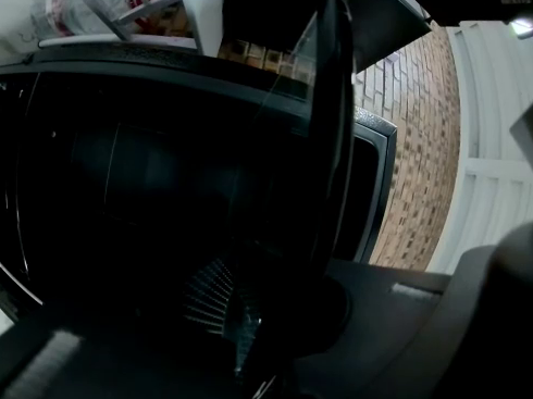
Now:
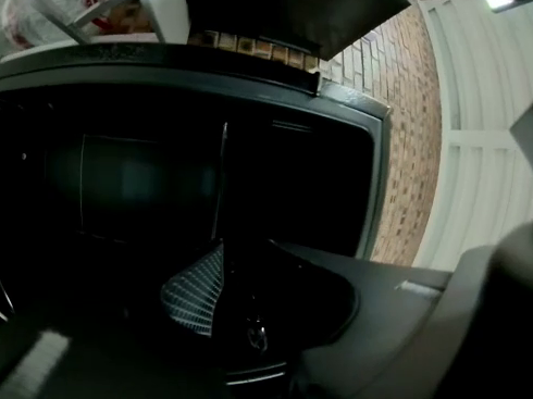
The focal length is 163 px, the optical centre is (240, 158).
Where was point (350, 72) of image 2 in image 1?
[371, 90]
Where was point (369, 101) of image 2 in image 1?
[376, 119]
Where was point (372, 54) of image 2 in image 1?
[394, 75]
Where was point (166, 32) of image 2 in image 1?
[204, 39]
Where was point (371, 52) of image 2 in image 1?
[393, 73]
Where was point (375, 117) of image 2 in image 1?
[382, 134]
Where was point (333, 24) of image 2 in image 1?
[357, 44]
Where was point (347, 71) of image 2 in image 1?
[368, 89]
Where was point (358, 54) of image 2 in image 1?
[380, 74]
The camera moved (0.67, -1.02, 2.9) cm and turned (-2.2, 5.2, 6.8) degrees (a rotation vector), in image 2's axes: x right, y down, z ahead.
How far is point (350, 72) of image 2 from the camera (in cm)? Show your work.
Same point in image 1: (371, 90)
Lens distortion: too large to triangulate
Estimated depth ≈ 54.9 cm
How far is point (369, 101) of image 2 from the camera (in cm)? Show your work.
Same point in image 1: (376, 119)
Lens distortion: too large to triangulate
Estimated depth ≈ 12.9 cm
